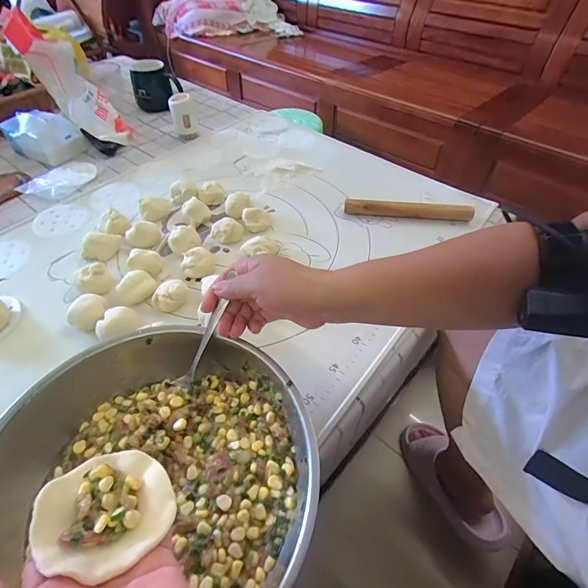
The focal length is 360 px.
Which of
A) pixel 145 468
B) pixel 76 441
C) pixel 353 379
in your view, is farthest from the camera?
pixel 353 379

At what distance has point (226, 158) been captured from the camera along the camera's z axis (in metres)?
0.753

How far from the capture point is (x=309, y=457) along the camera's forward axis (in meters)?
0.295

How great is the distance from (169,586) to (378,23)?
206.2 cm

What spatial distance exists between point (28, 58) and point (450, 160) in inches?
45.87

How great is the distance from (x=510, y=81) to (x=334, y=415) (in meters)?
1.627

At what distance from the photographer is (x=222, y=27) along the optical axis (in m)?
1.813

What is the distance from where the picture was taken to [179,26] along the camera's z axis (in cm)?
179.5

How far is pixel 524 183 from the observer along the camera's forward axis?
44.58 inches

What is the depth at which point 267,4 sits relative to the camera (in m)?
1.990

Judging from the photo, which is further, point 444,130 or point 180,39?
point 180,39

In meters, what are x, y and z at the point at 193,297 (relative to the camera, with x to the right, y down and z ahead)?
(-0.137, 0.005, 0.494)

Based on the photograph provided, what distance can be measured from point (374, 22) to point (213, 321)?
1.869 m

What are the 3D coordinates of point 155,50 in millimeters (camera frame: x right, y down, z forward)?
(-800, -1409, 2095)

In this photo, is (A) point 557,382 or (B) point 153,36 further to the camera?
(B) point 153,36

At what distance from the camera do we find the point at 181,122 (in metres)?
0.789

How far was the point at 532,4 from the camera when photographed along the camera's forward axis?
1279mm

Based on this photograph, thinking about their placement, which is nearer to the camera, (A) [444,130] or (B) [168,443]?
(B) [168,443]

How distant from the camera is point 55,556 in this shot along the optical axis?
0.212 metres

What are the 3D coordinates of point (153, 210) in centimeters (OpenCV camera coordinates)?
(-23.1, -13.7, 59.8)

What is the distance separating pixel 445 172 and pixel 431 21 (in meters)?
0.729

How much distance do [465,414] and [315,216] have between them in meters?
0.376

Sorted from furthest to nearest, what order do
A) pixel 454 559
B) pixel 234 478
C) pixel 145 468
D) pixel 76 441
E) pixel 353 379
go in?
1. pixel 454 559
2. pixel 353 379
3. pixel 76 441
4. pixel 234 478
5. pixel 145 468
